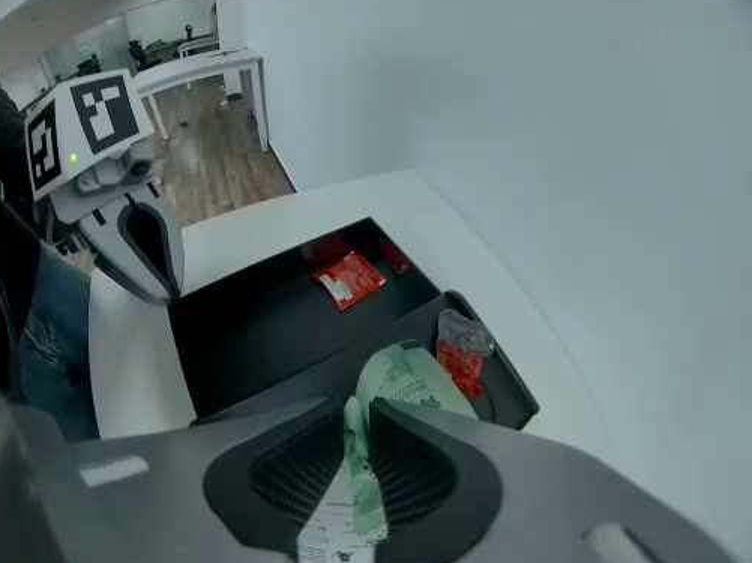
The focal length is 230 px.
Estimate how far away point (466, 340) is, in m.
0.173
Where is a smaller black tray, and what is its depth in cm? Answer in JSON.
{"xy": [511, 383], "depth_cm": 16.9}
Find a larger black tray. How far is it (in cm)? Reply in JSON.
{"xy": [261, 320], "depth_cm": 24.1}
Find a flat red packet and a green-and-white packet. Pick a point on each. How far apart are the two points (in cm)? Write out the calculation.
Flat red packet: pixel (351, 278), depth ~ 27.4 cm
Green-and-white packet: pixel (400, 383), depth ~ 11.0 cm
Offset across the image ~ 6.9 cm
Depth offset = 27.4 - 11.0 = 16.4 cm
Distance = sqrt(offset across the image**2 + depth offset**2) = sqrt(6.9**2 + 16.4**2) = 17.8 cm
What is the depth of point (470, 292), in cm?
30.6
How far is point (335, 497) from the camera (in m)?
0.152
